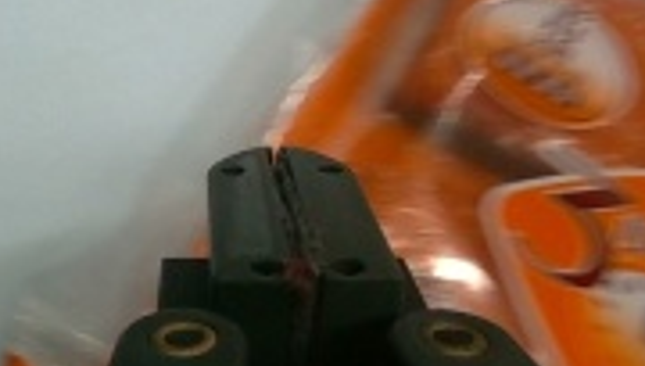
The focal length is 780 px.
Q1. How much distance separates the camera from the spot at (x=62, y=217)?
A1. ~14.2 centimeters

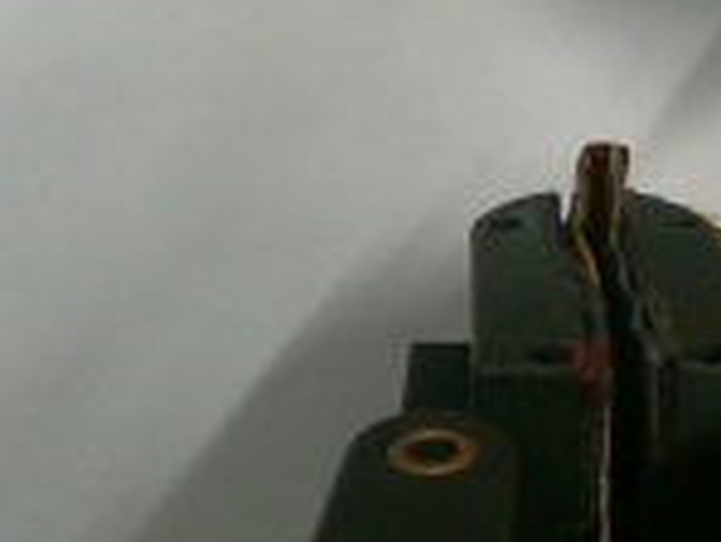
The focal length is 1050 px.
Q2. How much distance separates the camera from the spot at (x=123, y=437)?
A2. ~11.9 centimeters

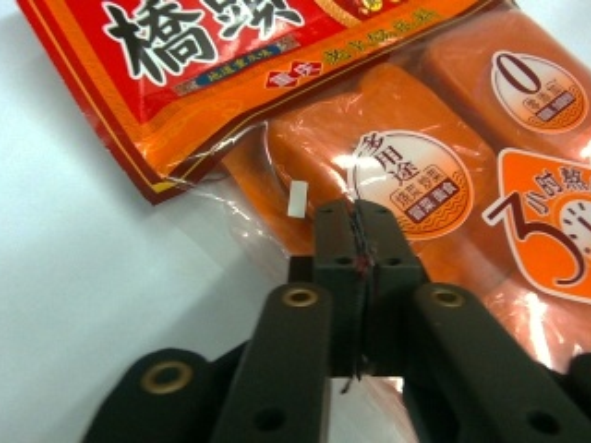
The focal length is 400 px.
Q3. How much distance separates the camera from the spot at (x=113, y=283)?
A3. ~11.0 centimeters

